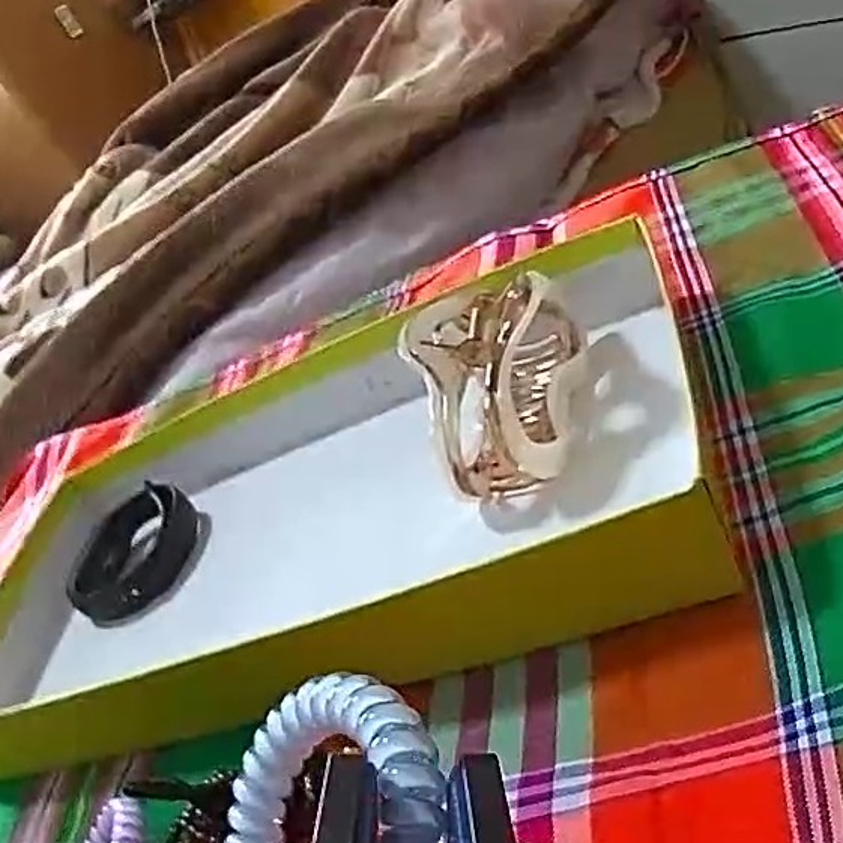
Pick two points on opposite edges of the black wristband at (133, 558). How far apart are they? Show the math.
Physical size ≈ 6.0 cm
Edge pixels: (80, 612), (190, 503)
Size in the image = √((190 - 80)² + (612 - 503)²) = 155 px
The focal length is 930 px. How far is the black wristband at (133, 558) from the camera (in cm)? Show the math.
Distance from the camera = focal length · physical size / size in the image = 930 · 6.0 / 155 = 36.0 cm
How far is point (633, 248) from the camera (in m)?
0.298
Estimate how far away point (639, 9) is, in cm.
78.4
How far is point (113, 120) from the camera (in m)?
1.885
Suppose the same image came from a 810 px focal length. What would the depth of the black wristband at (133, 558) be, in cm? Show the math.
Distance from the camera = focal length · physical size / size in the image = 810 · 6.0 / 155 = 31.4 cm
